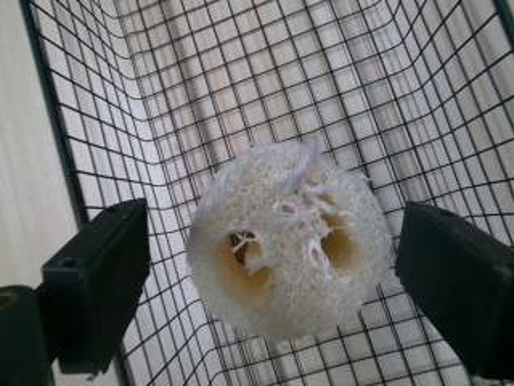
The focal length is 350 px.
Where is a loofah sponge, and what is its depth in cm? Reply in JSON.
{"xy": [289, 248], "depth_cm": 10.4}
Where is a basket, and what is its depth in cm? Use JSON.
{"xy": [183, 81], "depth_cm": 19.8}
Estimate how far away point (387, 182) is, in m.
0.18
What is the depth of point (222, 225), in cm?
10.3
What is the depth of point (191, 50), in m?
0.20
